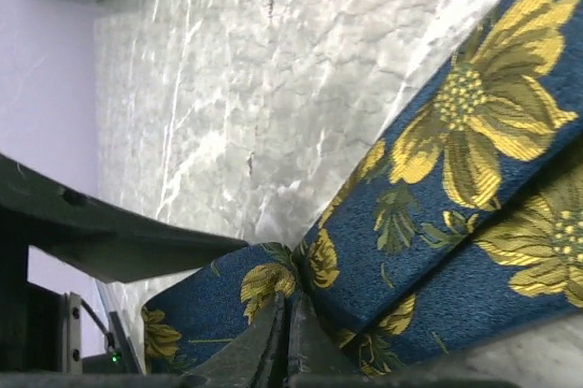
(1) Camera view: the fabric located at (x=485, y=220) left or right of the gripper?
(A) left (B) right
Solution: B
